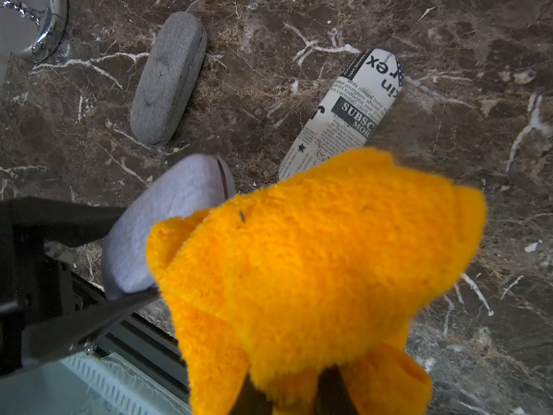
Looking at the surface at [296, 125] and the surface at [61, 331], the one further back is the surface at [296, 125].
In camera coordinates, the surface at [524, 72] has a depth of 20.0 cm.
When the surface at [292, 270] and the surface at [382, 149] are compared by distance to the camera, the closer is the surface at [292, 270].
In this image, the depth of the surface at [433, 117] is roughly 22.6 cm.
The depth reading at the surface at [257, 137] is 29.3 cm.
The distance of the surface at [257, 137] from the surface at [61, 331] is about 23.5 cm.
